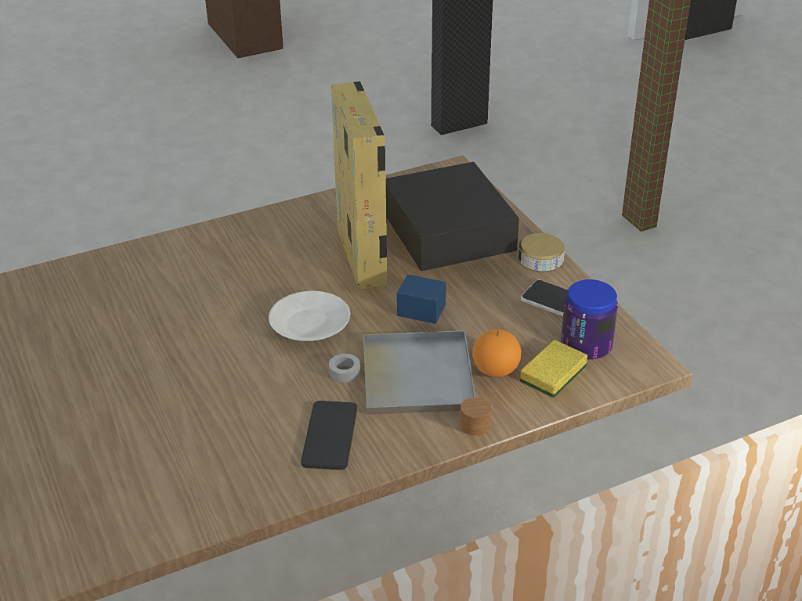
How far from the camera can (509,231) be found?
220.3 centimetres

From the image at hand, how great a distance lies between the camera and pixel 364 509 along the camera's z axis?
282.8cm

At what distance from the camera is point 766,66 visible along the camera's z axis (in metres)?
4.699

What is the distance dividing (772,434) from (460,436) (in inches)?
19.19

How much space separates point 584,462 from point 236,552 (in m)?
0.884

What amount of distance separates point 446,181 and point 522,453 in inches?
37.21

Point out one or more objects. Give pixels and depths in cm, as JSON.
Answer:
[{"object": "cylinder", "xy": [475, 415], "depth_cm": 181.8}]

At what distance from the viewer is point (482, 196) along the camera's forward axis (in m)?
2.253

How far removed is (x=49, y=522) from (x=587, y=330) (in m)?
0.888

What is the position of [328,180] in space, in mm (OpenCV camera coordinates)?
(-247, -410, 4030)

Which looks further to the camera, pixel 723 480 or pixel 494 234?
pixel 494 234

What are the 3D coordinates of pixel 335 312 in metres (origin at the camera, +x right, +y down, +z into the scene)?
(-0.115, 0.021, 2.073)

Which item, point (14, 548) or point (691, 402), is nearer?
point (14, 548)

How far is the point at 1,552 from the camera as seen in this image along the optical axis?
1.657 m

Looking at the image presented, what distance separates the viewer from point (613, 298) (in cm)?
193.3

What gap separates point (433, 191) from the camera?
7.438 feet

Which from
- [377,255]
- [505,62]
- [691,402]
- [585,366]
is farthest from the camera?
[505,62]

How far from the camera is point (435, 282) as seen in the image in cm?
207.0
